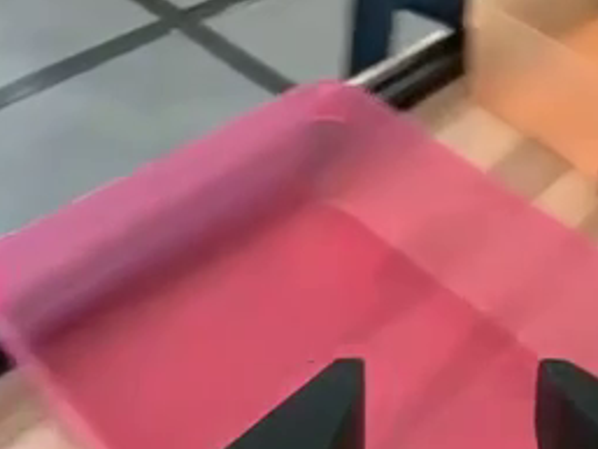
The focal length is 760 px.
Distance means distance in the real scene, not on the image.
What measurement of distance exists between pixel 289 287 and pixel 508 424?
11.6 centimetres

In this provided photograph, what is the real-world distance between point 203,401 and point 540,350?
0.483ft

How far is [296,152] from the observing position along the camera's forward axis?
0.371 meters

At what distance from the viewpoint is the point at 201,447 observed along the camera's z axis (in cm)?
29.2

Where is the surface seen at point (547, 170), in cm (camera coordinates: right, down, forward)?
(13.9, -3.0, 40.8)

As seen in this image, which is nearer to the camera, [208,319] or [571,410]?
[571,410]

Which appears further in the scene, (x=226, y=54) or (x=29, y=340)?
(x=226, y=54)

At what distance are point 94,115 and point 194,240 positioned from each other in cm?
164.3

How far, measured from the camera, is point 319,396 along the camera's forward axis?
0.090 meters

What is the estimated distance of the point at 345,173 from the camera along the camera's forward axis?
15.01 inches

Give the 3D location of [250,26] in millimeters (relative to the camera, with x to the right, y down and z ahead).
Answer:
(-130, -558, 2207)

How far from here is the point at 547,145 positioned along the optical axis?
42.4cm

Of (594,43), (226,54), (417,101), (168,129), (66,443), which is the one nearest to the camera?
(66,443)

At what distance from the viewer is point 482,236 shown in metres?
0.330

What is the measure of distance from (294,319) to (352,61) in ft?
0.845

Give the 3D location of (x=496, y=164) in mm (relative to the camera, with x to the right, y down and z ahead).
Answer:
(111, -34, 413)

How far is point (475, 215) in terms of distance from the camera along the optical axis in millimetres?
326

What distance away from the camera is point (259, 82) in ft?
6.626

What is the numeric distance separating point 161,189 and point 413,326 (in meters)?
0.123

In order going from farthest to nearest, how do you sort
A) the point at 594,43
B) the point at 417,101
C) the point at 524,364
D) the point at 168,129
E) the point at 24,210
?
the point at 168,129 > the point at 24,210 > the point at 594,43 > the point at 417,101 > the point at 524,364

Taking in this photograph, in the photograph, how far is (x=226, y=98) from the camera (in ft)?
6.454

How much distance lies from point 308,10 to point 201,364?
2.073m

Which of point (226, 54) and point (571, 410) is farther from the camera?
point (226, 54)
